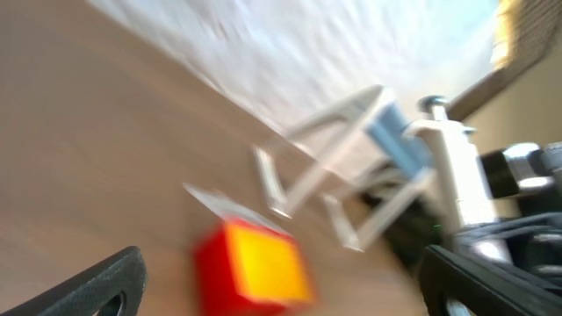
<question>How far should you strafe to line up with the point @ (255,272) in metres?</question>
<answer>Left 0.028 metres</answer>
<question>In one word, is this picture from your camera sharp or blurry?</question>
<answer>Blurry</answer>
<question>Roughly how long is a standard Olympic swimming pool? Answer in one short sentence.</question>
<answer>An Olympic swimming pool is 50 metres long.</answer>
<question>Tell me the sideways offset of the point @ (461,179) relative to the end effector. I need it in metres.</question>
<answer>Right 0.157 metres</answer>
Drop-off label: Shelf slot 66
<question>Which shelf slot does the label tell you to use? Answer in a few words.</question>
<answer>Shelf slot 66</answer>
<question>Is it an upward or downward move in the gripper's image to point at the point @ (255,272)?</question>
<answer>Down</answer>
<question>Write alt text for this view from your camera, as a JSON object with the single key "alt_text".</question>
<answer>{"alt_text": "Blurry, tilted view of a brown surface with a red and orange box-like object, a white frame and dark gripper fingers at the bottom edge."}</answer>
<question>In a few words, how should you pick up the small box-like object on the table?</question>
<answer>Grip opposite sides gently, keeping it level.</answer>
